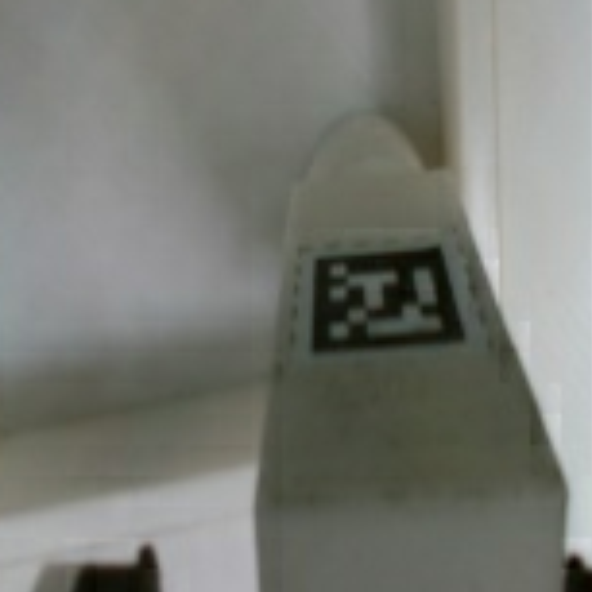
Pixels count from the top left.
Query: Give me the range from the camera to point x=245, y=512.
A) 14 cm
B) 7 cm
Result: A
Query: Can you tell if the leg at x=404, y=477 is more than 10 cm away from the camera?
A) No
B) Yes
Result: A
Query: What's the camera's distance to point x=346, y=338?
A) 8 cm
B) 5 cm
Result: A
Query: Estimate the distance that separates point x=207, y=435 and the leg at x=404, y=477.
A) 24 cm
B) 9 cm
C) 15 cm
Result: B
Query: I'm trying to figure out if point x=207, y=435 or point x=462, y=307 is closer to the camera. Which?
A) point x=462, y=307
B) point x=207, y=435
Result: A
Query: Next, the distance between point x=245, y=512 and point x=462, y=307.
A) 7 cm
B) 11 cm
Result: A
Query: For this image, determine the depth of point x=67, y=497.
A) 14 cm
B) 30 cm
Result: A
